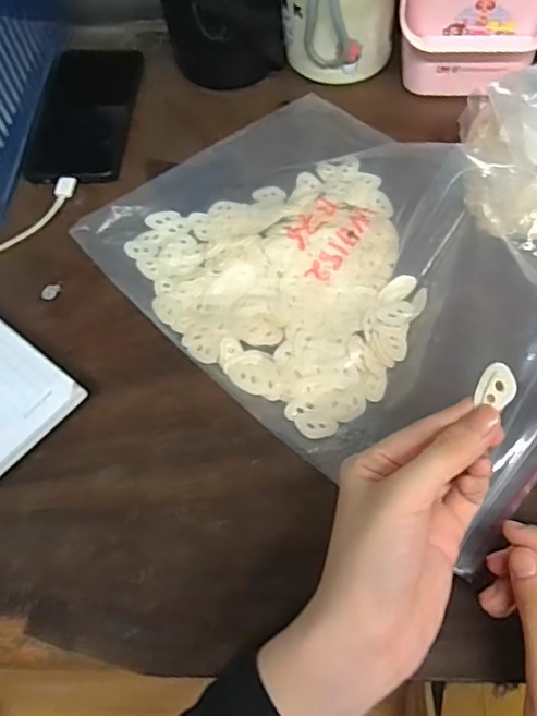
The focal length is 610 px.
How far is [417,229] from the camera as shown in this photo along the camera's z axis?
0.416 m

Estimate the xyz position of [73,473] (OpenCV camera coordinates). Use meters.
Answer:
(-0.117, 0.070, 0.387)

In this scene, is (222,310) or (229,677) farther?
(222,310)

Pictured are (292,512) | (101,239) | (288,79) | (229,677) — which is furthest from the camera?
(288,79)

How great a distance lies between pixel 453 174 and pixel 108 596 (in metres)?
0.331

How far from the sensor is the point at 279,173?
491mm

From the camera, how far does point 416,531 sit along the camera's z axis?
10.28 inches

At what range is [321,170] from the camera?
0.489 metres

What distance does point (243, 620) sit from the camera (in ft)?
1.109

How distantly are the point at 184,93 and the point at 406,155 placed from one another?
22.8 centimetres

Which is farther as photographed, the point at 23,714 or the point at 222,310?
the point at 23,714

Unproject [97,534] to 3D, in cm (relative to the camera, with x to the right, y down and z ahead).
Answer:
(-9.8, 10.2, 36.8)

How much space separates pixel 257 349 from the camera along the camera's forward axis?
40.5 cm

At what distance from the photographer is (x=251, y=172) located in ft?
1.615

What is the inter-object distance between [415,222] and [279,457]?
18.7 cm

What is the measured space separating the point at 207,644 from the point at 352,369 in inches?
7.06

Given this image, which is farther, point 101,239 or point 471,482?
point 101,239

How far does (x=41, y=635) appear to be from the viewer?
0.347m

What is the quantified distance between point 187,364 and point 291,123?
24.3cm

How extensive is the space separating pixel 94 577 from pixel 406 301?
25.6cm

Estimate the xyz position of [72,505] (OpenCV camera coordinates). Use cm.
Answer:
(-11.5, 8.7, 37.9)

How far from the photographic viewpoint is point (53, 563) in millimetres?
362

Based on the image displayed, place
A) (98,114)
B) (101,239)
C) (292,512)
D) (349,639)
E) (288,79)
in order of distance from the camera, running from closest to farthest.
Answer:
(349,639) → (292,512) → (101,239) → (288,79) → (98,114)
